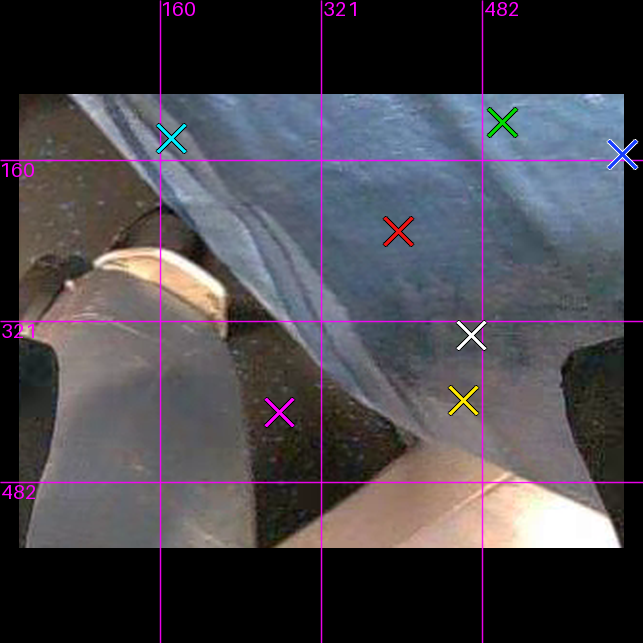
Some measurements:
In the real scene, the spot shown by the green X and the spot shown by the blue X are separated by 1.6 centimeters, point to point.
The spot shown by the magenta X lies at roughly 64.2 centimeters from the camera.
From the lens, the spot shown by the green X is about 10.5 centimeters away.
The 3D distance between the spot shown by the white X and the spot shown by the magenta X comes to 48.5 centimeters.
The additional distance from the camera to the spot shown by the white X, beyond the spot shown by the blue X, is 6.9 centimeters.
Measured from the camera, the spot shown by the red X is 15.4 centimeters away.
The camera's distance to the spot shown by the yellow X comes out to 19.9 centimeters.
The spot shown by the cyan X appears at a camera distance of 25.1 centimeters.
